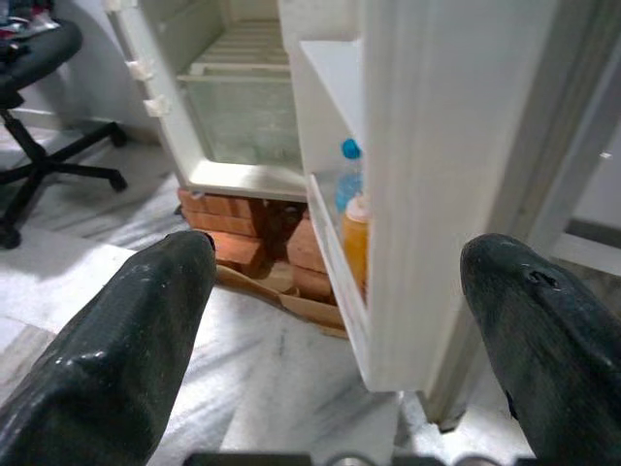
Where in the image can you see a blue-capped bottle? It may not be in the frame, in which case answer 'absent'. column 347, row 174
From this vantage point, how far off is the spot at column 136, row 313 (centimeters)? 6.3 cm
